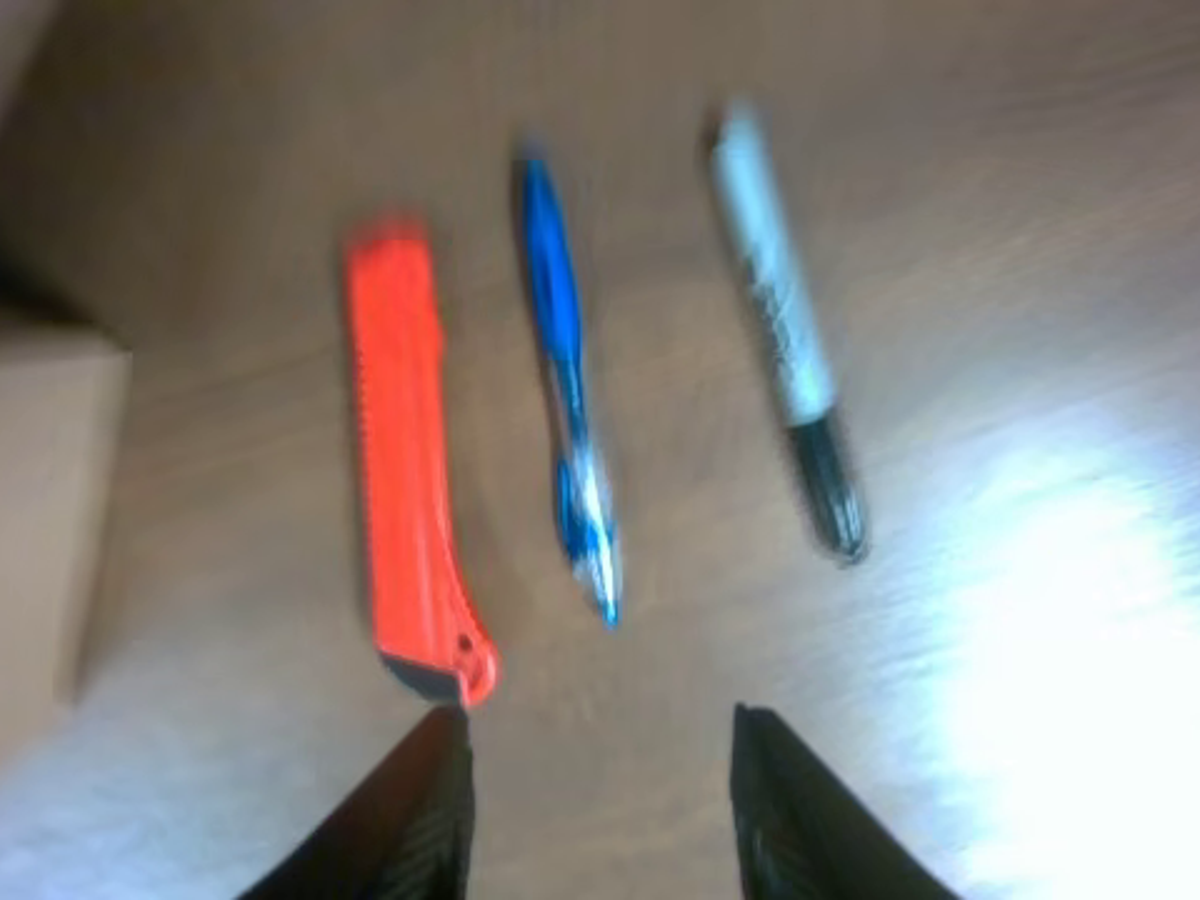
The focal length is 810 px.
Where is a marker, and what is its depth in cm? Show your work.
Position in the image: (786, 326)
Edges: (723, 107), (850, 560)
Size in the image = sqrt((850 - 723)**2 + (560 - 107)**2) = 470 px
True size ~ 14.3 cm
Depth = focal length * true size / size in the image = 810 * 14.3 / 470 = 24.6 cm
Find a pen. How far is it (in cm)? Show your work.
Position in the image: (571, 376)
Edges: (534, 159), (598, 610)
Size in the image = sqrt((598 - 534)**2 + (610 - 159)**2) = 456 px
True size ~ 14.0 cm
Depth = focal length * true size / size in the image = 810 * 14.0 / 456 = 24.9 cm
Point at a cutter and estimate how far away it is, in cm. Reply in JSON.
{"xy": [408, 476], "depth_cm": 24.8}
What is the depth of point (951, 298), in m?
0.25
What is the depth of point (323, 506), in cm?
26.1
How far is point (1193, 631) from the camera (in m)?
0.27
